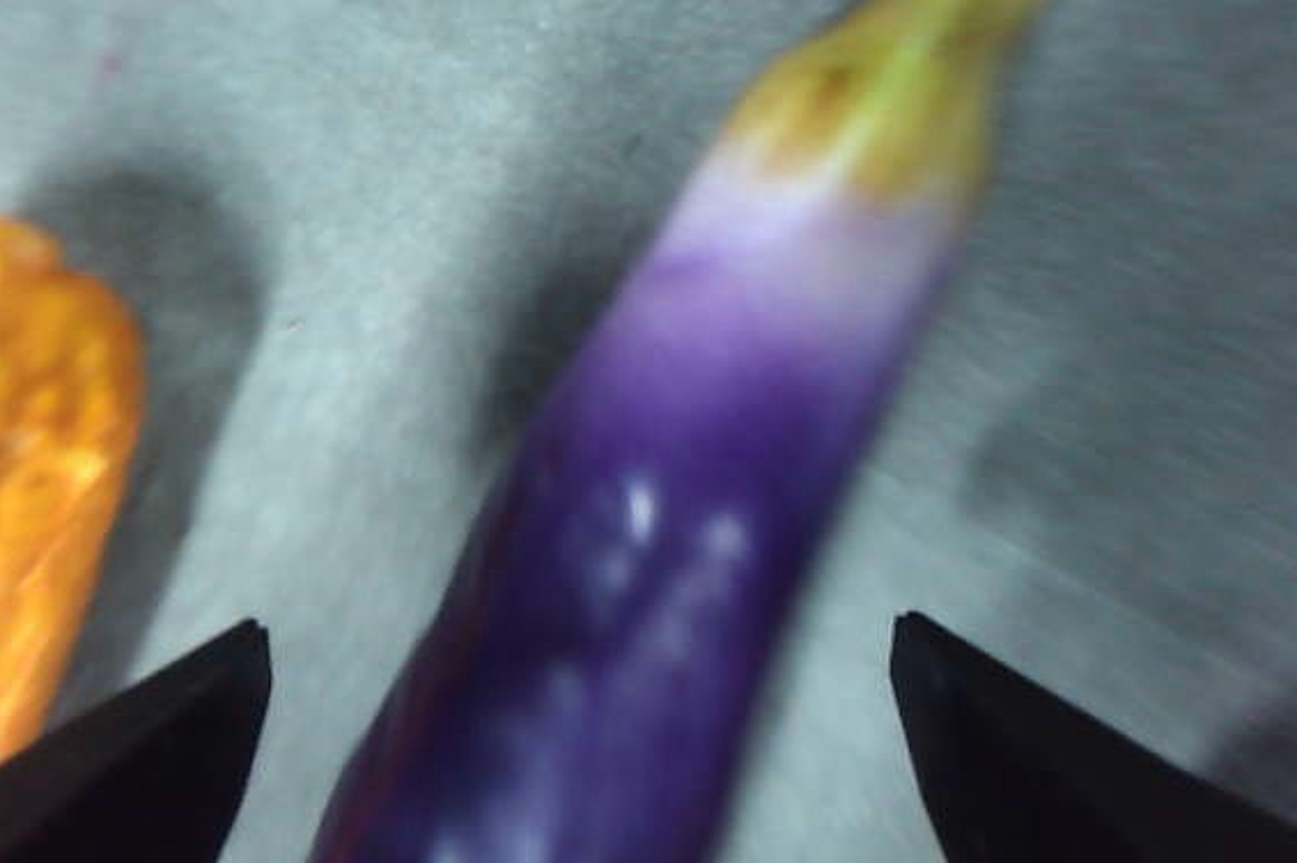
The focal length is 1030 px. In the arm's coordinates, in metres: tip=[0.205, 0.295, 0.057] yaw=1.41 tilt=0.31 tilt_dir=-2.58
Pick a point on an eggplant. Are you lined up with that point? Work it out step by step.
Eggplant: pixel (529, 804)
Going straight down, the gripper lands at: (588, 649)
Gap right in the picture: about -0.004 m
Gap up in the picture: about -0.014 m
Picture right, in the arm's axes = (cos(yaw), sin(yaw)) = (cos(1.41), sin(1.41)) = (0.160, 0.987)
Picture up, in the arm's axes = (-sin(yaw), cos(yaw)) = (-0.987, 0.160)
Move = gap right * picture right + gap up * picture up = -0.004 * (0.160, 0.987) + (-0.014) * (-0.987, 0.160) = (0.013, -0.006) m
New position = tip + move = (0.205, 0.295) + (0.013, -0.006) = (0.218, 0.289) m
Distance to move = sqrt(0.013^2 + (-0.006)^2) = 0.014 m
Lined up (within 0.02 m)? 0.014 < 0.02, so yes
